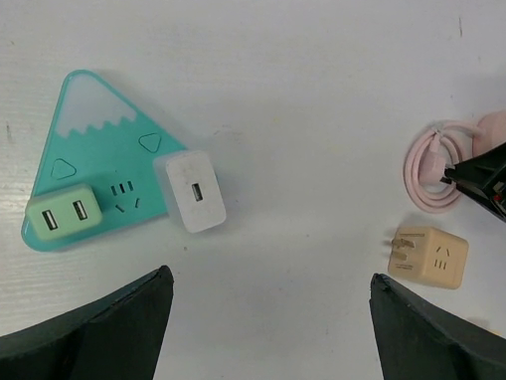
**Does the tan cube adapter stretch wider than 7in? Write 1 for yes and 0 for no.**
0

**Straight-line distance, the teal triangular power strip at pixel <102, 144> to the tan cube adapter at pixel <427, 256>?**
Approx. 12.2in

**the depth at the teal triangular power strip?**
Approx. 11.3in

